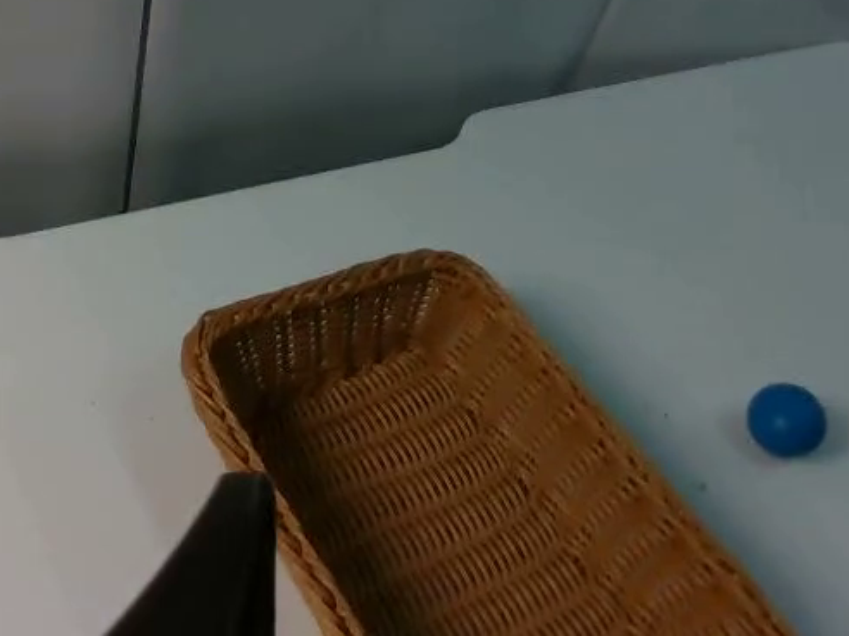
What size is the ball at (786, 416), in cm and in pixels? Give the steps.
True span: about 4.5 cm
Edges: (786, 383), (786, 459)
Span in pixels = 459 - 383 = 76 px
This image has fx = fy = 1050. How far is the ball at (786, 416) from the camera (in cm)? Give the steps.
Depth = focal length * true span / span in pixels = 1050 * 4.5 / 76 = 62.2 cm
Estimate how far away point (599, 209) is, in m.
0.788
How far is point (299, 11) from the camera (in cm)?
69.5
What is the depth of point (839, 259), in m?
0.801
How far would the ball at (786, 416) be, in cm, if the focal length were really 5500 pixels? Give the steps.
Depth = focal length * true span / span in pixels = 5500 * 4.5 / 76 = 325.7 cm
